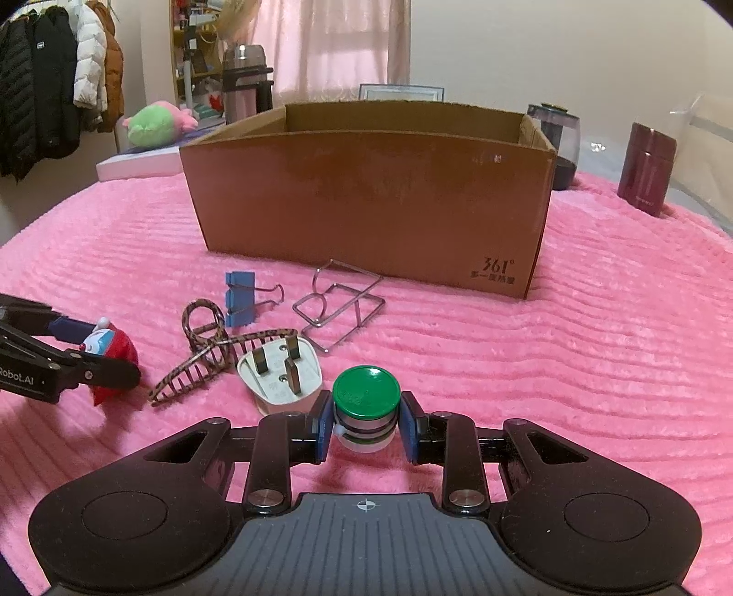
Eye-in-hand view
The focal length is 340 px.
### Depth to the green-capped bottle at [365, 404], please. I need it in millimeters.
128 mm.

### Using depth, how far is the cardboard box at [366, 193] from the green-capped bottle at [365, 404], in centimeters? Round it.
18 cm.

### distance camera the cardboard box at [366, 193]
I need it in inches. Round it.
10 in.

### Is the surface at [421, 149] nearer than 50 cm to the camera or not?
Yes.

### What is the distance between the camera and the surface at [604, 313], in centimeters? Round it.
26 cm.

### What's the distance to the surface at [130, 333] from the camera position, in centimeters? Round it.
25 cm.

